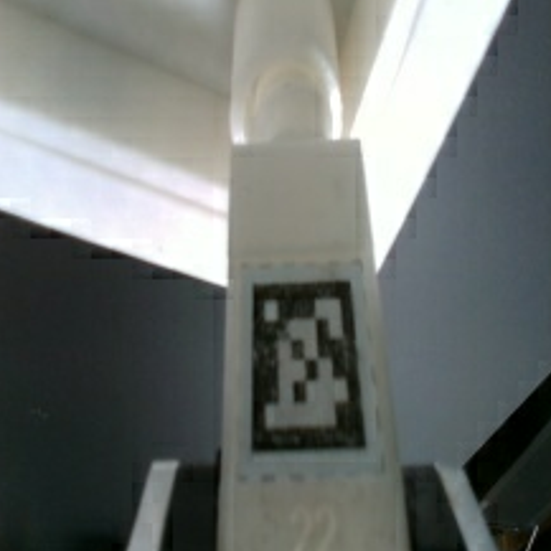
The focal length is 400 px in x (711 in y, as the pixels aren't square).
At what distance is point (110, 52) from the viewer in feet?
0.437

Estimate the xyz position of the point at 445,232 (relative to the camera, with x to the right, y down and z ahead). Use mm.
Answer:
(77, -11, 181)

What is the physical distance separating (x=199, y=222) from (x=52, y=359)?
0.138m

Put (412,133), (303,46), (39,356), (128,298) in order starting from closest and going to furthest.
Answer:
1. (303,46)
2. (412,133)
3. (128,298)
4. (39,356)

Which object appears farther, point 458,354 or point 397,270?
point 458,354

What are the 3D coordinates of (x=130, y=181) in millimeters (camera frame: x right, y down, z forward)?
(-46, -17, 128)

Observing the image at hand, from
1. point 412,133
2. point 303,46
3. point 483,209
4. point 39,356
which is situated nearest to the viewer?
point 303,46

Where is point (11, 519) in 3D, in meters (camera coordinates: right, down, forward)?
(-0.216, 0.112, 0.329)

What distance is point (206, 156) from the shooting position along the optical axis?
0.130 m

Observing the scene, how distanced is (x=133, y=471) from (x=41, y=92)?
20.4 centimetres

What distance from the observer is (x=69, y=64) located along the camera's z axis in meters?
0.126

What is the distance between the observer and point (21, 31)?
125mm

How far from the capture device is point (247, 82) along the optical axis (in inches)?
3.95

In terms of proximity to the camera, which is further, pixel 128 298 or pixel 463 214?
pixel 128 298

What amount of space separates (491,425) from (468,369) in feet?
0.163

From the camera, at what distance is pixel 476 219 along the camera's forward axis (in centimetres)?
17.7

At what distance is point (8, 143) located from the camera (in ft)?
0.398

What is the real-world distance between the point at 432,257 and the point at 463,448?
12.6 centimetres

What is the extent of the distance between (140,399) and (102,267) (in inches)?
2.76

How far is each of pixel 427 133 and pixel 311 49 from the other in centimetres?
4.2

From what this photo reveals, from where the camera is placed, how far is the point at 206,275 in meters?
0.148

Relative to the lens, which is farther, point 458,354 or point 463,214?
point 458,354

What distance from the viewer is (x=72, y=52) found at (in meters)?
0.128
